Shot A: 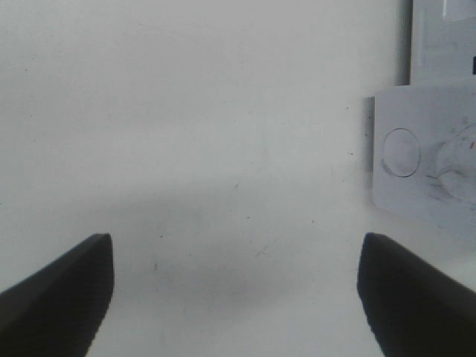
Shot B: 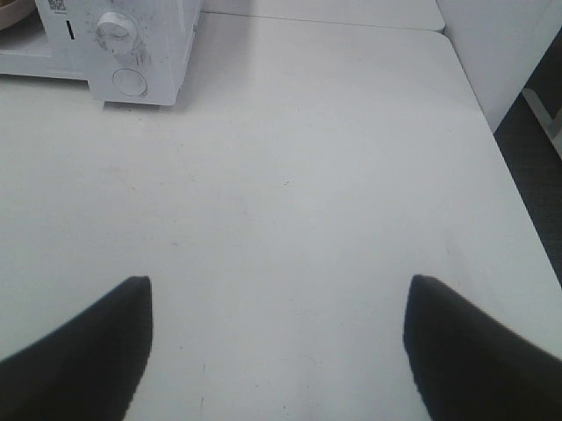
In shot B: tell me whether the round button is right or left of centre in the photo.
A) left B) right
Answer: A) left
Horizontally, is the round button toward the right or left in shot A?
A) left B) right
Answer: B) right
